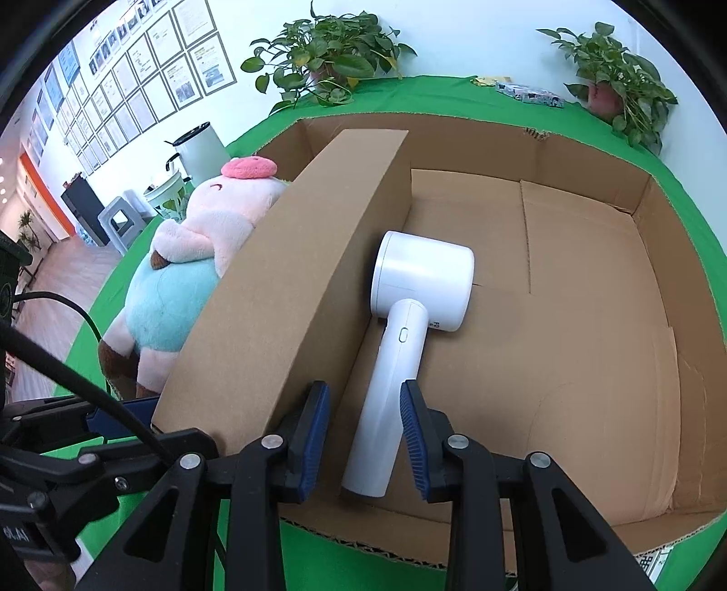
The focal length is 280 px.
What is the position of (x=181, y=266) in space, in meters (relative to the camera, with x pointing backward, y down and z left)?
(-0.136, -0.029, 0.106)

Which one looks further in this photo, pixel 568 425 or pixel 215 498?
pixel 568 425

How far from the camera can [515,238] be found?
224 mm

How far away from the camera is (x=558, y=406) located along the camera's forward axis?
14.5 cm

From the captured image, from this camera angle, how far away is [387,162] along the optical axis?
17.0 cm

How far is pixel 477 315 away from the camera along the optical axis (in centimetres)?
19.2

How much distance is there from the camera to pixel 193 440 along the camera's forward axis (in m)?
0.079

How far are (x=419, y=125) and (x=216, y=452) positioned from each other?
33.6cm

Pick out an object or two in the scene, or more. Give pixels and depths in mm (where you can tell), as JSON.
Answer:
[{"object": "divider", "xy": [282, 291], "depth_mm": 120}, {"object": "patterned pouch", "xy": [530, 96]}, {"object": "plush pig", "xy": [182, 282], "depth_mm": 130}]

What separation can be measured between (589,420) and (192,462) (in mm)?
217

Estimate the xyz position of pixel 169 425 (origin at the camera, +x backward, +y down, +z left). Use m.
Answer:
(-0.091, 0.047, 0.084)

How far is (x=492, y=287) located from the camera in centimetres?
20.1

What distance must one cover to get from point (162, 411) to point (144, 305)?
67 millimetres

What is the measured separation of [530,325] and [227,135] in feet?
5.422

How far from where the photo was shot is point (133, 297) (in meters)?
0.127

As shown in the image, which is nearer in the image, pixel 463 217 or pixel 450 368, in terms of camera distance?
pixel 450 368

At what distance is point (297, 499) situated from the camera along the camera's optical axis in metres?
0.065

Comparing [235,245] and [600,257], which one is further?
[600,257]
